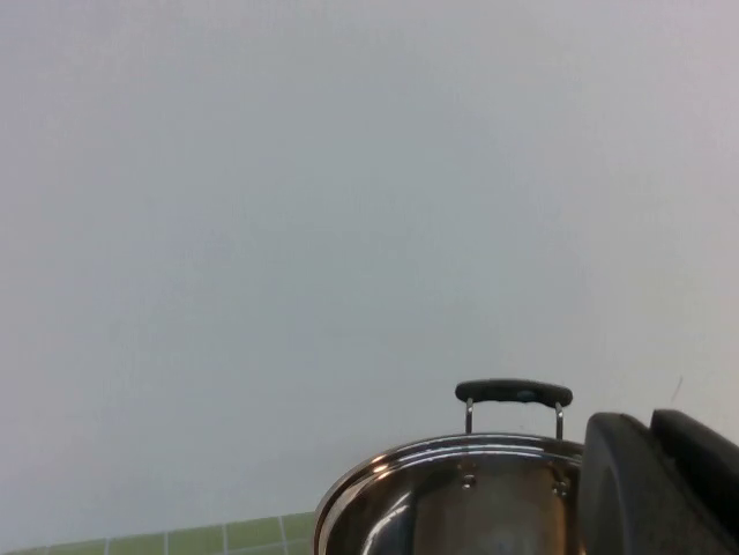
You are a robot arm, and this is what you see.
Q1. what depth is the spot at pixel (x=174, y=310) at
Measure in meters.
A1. 0.559 m

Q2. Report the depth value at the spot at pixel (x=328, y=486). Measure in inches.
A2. 25.1 in

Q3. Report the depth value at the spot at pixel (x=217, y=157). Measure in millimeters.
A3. 532 mm

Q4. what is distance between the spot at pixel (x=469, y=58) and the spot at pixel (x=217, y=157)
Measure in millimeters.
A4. 206 mm

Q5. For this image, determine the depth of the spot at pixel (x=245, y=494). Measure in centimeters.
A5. 62.4 cm

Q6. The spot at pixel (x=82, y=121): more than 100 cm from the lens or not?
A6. no

